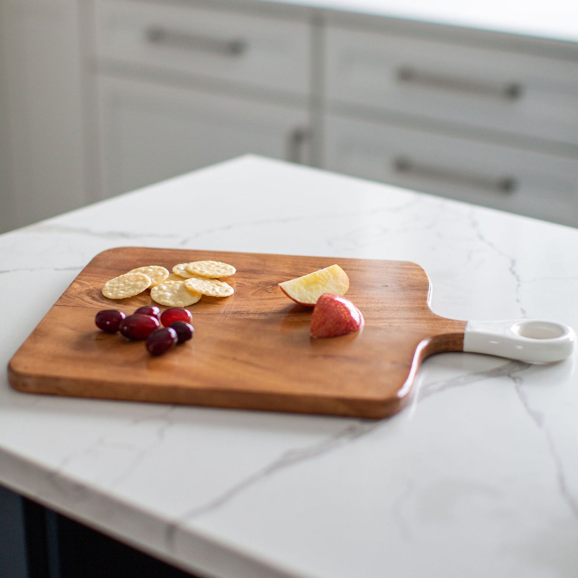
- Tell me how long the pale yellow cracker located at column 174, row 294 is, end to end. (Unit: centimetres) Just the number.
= 4.6
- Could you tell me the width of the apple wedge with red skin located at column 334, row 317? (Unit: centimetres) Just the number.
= 4.4
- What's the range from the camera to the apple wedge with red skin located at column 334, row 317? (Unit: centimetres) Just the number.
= 89.5
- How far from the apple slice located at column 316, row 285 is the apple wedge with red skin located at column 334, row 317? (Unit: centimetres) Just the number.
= 7.2
